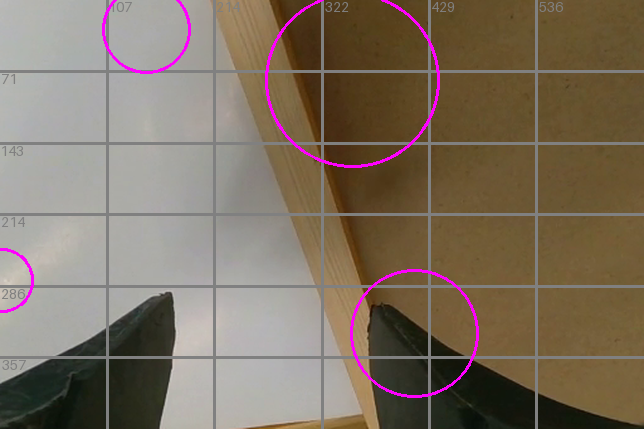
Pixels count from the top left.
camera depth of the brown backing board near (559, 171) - 180 millimeters
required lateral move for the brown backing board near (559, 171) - Right
